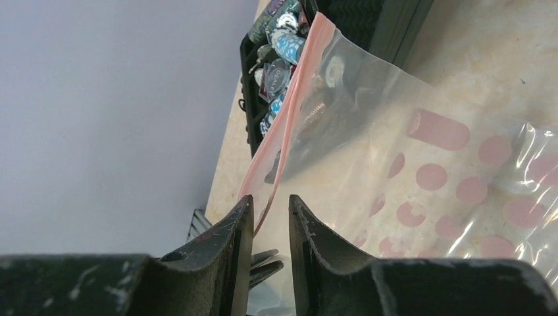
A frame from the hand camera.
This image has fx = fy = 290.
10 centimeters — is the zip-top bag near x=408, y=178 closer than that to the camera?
no

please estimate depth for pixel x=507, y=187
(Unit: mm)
250 millimeters

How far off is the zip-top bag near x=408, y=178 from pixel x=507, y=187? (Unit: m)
0.088 meters

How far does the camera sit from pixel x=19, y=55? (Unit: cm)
52.6 centimeters

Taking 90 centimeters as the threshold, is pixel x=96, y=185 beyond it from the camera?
no

